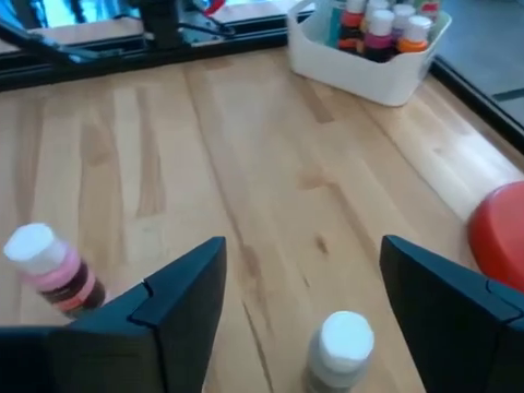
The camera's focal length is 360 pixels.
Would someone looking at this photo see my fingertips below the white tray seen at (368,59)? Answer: Yes
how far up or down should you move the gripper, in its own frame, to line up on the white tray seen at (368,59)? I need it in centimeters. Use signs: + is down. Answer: -5.6
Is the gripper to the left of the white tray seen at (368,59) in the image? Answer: Yes
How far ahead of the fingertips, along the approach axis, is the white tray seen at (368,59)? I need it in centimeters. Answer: 39.3
